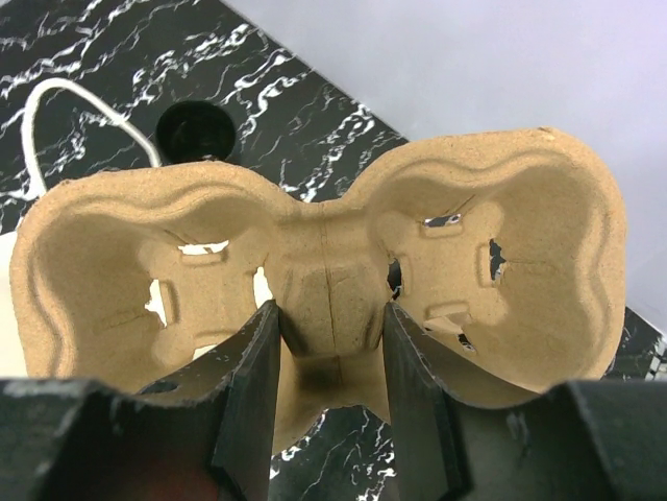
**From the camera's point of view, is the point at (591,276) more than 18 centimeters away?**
No.

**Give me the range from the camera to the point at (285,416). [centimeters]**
14.1

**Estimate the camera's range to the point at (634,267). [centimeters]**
57.3

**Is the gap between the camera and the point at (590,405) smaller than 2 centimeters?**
No.

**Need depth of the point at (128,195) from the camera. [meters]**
0.129

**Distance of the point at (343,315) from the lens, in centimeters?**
13.5

